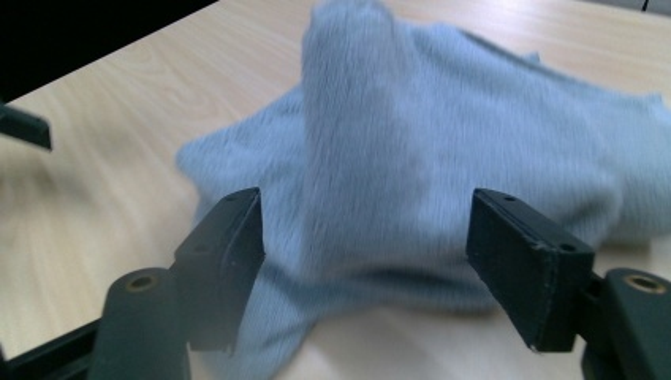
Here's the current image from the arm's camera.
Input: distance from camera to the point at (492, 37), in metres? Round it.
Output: 0.33 metres
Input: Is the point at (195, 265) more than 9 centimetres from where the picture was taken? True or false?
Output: false
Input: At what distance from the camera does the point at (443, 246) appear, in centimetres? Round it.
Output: 15 centimetres
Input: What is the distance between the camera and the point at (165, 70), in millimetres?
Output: 391 millimetres
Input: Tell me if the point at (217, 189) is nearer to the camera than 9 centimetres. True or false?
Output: false
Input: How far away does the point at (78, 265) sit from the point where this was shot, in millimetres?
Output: 239 millimetres
